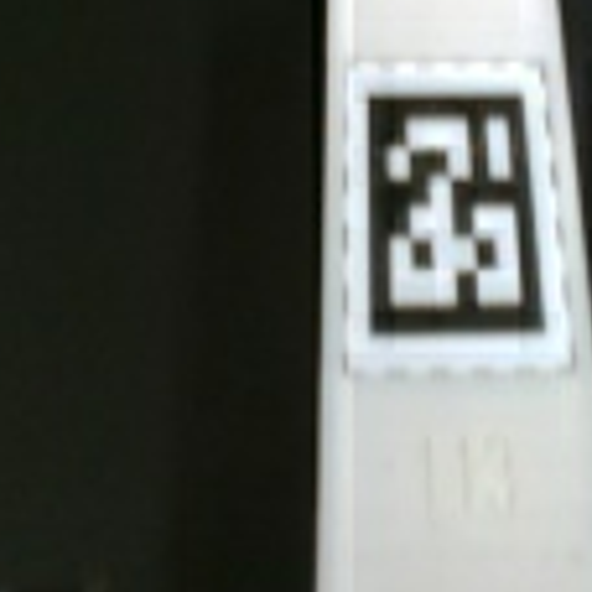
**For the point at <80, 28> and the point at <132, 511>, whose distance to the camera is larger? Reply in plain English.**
The point at <80, 28> is the more distant one.

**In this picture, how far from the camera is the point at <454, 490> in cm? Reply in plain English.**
8.4 cm or so.

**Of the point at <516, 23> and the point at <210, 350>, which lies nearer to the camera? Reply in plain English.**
Should be the point at <516, 23>.

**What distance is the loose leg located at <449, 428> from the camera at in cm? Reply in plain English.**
The depth is 8.6 cm.

